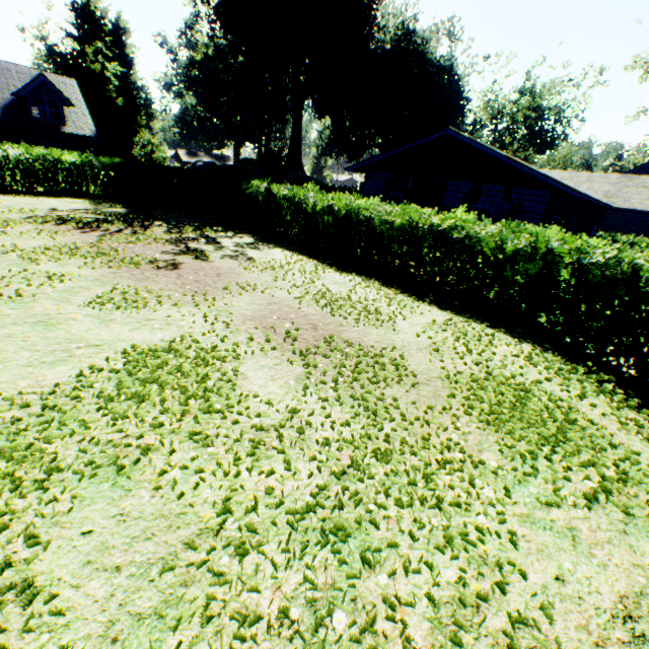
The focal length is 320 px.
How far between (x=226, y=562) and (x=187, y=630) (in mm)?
433

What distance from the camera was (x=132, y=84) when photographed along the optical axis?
54781mm

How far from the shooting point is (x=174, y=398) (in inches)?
169

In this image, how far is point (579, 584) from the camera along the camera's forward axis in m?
2.77

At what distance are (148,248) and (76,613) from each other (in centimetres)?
1063

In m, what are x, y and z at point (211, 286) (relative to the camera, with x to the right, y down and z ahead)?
(-2.94, -0.99, 8.43)

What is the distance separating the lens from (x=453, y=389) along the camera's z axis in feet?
16.8

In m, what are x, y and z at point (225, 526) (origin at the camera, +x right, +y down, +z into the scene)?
(-0.87, 1.77, 2.84)

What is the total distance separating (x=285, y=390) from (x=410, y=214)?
8045 mm

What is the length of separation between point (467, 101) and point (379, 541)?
58070 millimetres

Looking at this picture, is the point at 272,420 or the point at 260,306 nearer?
the point at 272,420

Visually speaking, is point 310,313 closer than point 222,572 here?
No

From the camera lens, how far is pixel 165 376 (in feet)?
15.2

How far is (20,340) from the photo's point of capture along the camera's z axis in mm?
5176

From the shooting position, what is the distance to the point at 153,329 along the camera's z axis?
6.06 metres

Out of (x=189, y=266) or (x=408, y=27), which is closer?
(x=189, y=266)

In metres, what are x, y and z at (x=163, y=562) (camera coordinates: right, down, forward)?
(-1.28, 1.89, 2.58)

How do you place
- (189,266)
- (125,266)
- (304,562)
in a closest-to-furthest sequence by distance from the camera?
(304,562), (125,266), (189,266)

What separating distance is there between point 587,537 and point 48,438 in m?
5.61

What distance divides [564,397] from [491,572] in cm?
415

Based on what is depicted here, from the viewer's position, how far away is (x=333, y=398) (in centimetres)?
459

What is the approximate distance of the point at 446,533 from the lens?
2.89m

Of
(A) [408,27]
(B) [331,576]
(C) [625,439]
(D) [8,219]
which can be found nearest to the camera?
(B) [331,576]
